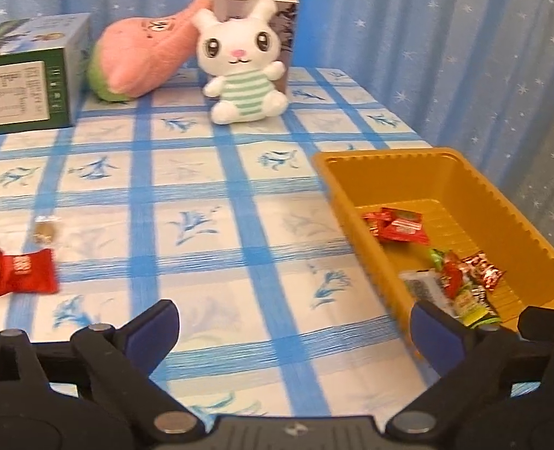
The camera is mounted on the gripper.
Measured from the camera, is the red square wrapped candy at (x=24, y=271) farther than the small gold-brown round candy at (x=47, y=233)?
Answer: nope
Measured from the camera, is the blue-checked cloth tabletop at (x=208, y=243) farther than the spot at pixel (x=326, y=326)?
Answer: yep
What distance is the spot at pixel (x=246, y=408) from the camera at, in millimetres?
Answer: 291 millimetres
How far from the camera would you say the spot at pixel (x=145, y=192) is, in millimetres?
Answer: 466 millimetres
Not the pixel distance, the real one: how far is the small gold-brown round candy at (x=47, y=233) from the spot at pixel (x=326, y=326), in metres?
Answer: 0.300 metres
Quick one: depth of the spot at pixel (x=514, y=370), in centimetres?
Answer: 7.8 centimetres
